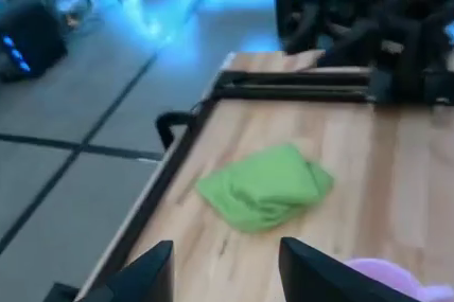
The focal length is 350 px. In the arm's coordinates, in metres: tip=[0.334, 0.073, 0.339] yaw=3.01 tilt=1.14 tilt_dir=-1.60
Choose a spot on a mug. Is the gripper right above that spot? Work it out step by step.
Mug: pixel (379, 269)
Where the gripper would land: below the picture
Gap right in the picture ≈ 0.129 m
Gap up in the picture ≈ 0.131 m
Picture right, in the arm's axes = (cos(yaw), sin(yaw)) = (cos(3.01), sin(3.01)) = (-0.991, 0.131)
Picture up, in the arm's axes = (-sin(yaw), cos(yaw)) = (-0.131, -0.991)
Move = gap right × picture right + gap up × picture up = 0.129 × (-0.991, 0.131) + 0.131 × (-0.131, -0.991) = (-0.145, -0.113) m
Target = tip + move = (0.334, 0.073) + (-0.145, -0.113) = (0.189, -0.040) m
Distance to move = √((-0.145)² + (-0.113)²) = 0.184 m
Lined up (within 0.02 m)? 0.184 ≥ 0.02, so no
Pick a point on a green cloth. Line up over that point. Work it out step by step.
Green cloth: pixel (273, 184)
Where the gripper would land: below the picture
Gap right in the picture ≈ 0.046 m
Gap up in the picture ≈ 0.305 m
Picture right, in the arm's axes = (cos(yaw), sin(yaw)) = (cos(3.01), sin(3.01)) = (-0.991, 0.131)
Picture up, in the arm's axes = (-sin(yaw), cos(yaw)) = (-0.131, -0.991)
Move = gap right × picture right + gap up × picture up = 0.046 × (-0.991, 0.131) + 0.305 × (-0.131, -0.991) = (-0.086, -0.296) m
Target = tip + move = (0.334, 0.073) + (-0.086, -0.296) = (0.248, -0.223) m
Distance to move = √((-0.086)² + (-0.296)²) = 0.308 m
Lined up already (within 0.02 m)? 0.308 ≥ 0.02, so no
